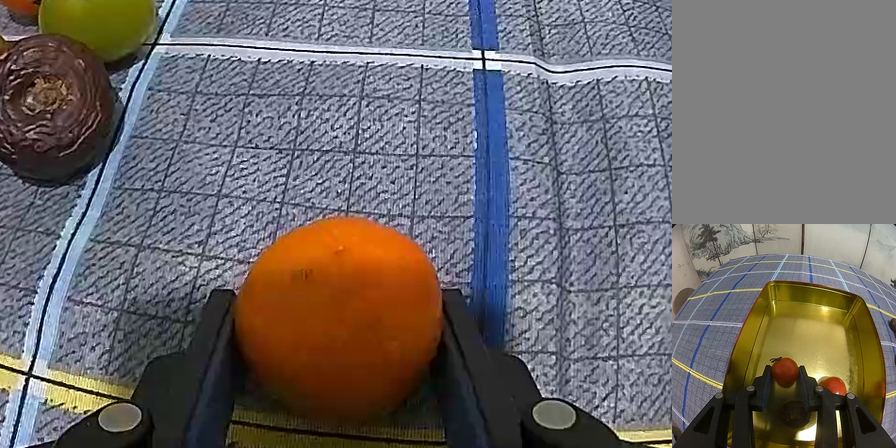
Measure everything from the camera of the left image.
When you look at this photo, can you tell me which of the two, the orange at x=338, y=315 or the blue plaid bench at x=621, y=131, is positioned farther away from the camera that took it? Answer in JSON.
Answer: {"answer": "blue plaid bench"}
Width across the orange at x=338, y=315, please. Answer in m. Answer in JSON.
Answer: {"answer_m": 0.037}
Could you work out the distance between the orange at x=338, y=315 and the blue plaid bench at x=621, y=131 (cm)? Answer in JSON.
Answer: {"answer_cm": 10.4}
